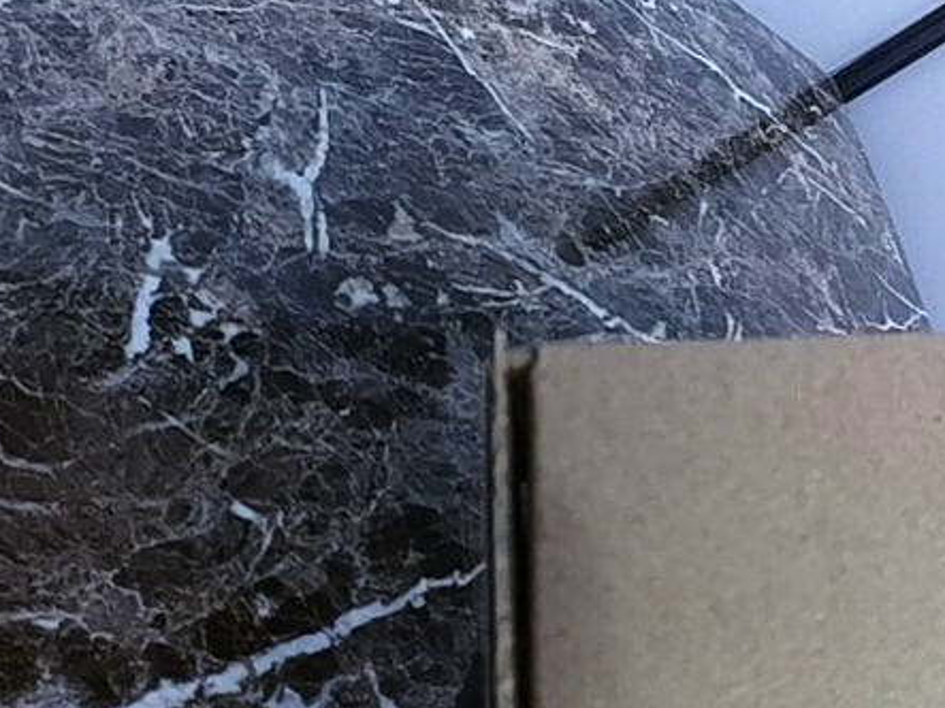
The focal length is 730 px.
**To line the hand up with the box at pixel (894, 564), how far left or right, and how far up or down (millimeters)?**
Right by 25 millimetres / up by 48 millimetres

